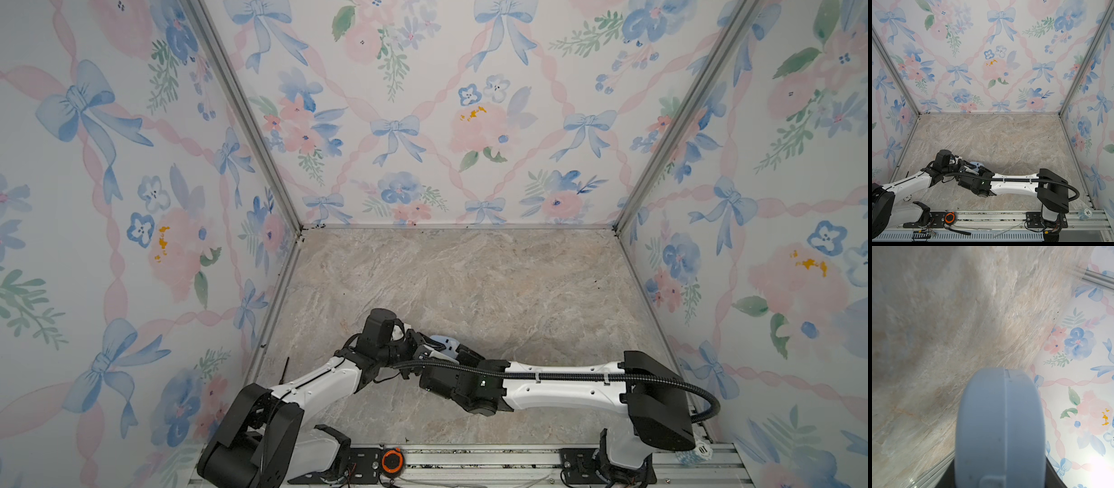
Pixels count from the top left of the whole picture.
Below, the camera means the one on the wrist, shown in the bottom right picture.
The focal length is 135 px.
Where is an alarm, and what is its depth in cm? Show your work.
Position in the image: (1001, 424)
Opposite edges: (956, 427), (1044, 427)
Apparent size = 1044 − 956 = 88 px
Physical size ≈ 3.8 cm
Depth = focal length × physical size ÷ apparent size = 135 × 3.8 ÷ 88 = 5.8 cm
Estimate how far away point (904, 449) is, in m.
0.151
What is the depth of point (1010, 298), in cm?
18.0
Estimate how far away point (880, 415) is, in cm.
10.5
